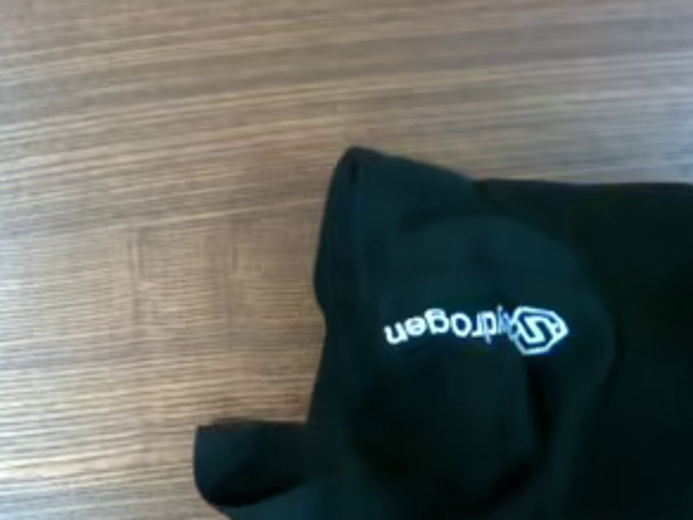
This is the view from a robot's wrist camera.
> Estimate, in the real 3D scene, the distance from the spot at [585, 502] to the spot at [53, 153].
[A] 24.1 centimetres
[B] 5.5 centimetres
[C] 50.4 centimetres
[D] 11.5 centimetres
[A]
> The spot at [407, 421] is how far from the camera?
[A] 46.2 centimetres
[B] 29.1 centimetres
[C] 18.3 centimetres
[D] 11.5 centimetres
[B]
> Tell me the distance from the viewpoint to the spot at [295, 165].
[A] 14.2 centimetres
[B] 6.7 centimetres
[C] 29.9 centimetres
[C]
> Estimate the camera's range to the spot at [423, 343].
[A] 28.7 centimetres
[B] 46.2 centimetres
[A]
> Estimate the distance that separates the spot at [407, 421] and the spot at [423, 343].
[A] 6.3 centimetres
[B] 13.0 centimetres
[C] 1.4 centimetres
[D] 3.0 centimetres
[D]
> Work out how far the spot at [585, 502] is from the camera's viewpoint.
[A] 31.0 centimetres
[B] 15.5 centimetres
[A]
